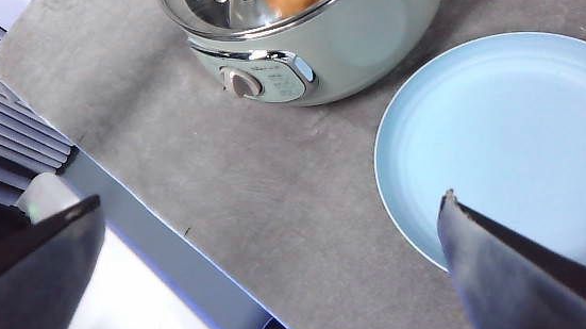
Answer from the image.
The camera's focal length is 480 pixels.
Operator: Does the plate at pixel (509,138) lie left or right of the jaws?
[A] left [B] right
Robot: B
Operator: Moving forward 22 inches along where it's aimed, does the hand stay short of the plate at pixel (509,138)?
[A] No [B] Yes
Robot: A
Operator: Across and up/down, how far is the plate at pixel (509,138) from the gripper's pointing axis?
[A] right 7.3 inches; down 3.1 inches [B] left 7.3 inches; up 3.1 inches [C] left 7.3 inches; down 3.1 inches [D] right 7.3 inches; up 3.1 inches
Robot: A
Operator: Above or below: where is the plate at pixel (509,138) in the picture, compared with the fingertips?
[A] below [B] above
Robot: B
